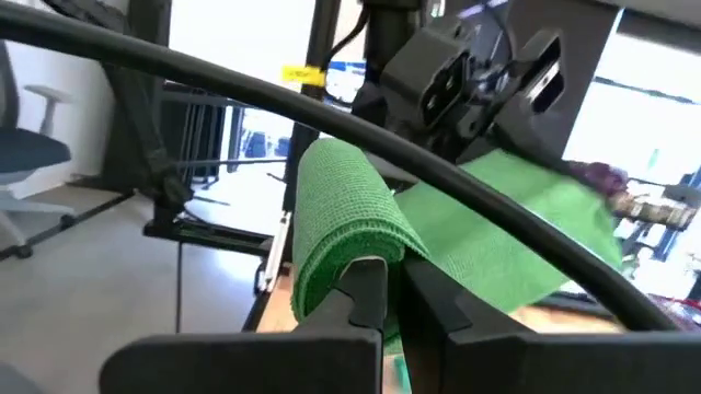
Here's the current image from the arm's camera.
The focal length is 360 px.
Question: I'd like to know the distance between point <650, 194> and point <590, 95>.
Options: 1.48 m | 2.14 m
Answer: 1.48 m

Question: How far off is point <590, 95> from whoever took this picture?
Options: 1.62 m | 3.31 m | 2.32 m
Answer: 3.31 m

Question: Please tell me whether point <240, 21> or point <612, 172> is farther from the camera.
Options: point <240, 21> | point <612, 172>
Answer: point <240, 21>

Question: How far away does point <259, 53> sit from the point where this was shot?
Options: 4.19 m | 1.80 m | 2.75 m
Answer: 2.75 m

